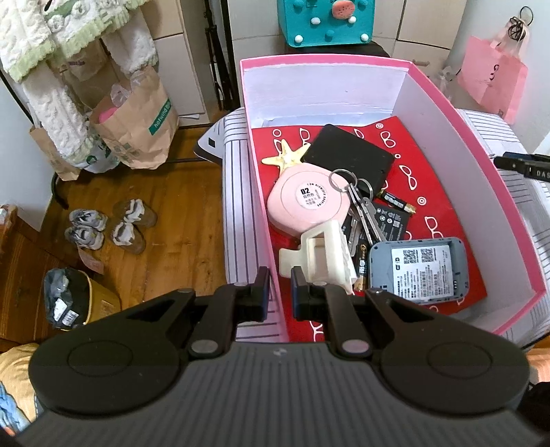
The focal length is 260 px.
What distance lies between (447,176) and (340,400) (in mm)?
271

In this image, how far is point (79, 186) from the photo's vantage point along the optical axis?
3.709 feet

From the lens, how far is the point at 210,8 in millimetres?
813

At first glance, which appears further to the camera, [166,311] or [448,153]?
[448,153]

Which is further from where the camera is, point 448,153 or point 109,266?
point 109,266

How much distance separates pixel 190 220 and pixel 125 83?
63.3cm

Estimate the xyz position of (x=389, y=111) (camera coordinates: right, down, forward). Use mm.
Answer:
(154, -139, 310)

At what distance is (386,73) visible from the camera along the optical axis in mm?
256

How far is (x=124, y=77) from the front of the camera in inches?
31.50

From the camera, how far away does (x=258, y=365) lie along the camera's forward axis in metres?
0.05

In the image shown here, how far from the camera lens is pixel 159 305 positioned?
0.242ft

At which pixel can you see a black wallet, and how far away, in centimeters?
(347, 155), 26.4 centimeters

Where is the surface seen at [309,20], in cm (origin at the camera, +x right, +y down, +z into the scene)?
(9.6, -58.5, 61.5)

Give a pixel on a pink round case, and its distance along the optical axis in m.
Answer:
(303,203), 0.230 m

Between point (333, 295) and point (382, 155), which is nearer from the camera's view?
point (333, 295)

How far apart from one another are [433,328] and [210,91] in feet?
4.41

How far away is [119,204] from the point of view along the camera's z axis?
39.98 inches

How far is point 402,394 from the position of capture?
0.04 metres

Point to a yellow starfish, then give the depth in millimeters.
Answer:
[285, 155], 275 millimeters

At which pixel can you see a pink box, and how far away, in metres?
(447, 103), 0.207 metres

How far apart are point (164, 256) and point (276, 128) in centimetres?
84.0
